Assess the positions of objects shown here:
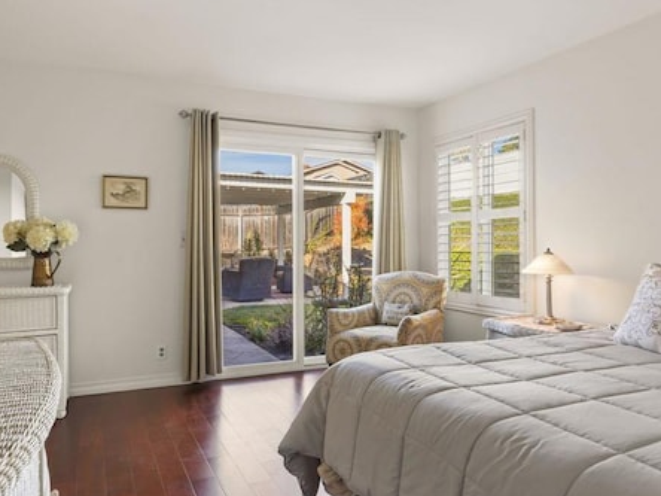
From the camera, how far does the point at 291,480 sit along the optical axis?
8.96 ft

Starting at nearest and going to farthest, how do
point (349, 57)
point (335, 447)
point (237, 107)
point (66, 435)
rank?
point (335, 447)
point (66, 435)
point (349, 57)
point (237, 107)

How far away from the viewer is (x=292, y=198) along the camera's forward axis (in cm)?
511

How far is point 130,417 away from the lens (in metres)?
3.70

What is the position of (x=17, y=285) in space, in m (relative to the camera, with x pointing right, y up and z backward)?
(-2.39, -0.28, -4.07)

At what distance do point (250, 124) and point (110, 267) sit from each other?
5.67ft

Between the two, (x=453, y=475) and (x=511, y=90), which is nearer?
(x=453, y=475)

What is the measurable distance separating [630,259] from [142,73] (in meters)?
3.89

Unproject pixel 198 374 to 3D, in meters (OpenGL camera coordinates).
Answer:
(-1.12, -1.07, -4.51)

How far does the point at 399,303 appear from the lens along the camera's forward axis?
15.3ft

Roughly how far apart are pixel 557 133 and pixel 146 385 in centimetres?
382

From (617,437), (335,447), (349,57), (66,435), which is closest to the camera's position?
(617,437)

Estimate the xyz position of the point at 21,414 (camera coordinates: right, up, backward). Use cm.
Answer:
(-54, -29, -93)

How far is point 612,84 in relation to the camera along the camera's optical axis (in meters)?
3.54

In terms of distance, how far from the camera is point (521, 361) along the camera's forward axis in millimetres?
2237

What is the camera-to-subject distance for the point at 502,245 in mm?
4493

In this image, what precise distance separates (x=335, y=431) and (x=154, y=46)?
9.68 feet

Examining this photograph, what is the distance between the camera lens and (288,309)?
514cm

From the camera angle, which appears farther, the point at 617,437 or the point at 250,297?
the point at 250,297

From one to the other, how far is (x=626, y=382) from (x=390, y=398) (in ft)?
2.76

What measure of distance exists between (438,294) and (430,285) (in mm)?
100

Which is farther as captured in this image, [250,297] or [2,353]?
[250,297]

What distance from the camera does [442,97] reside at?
202 inches
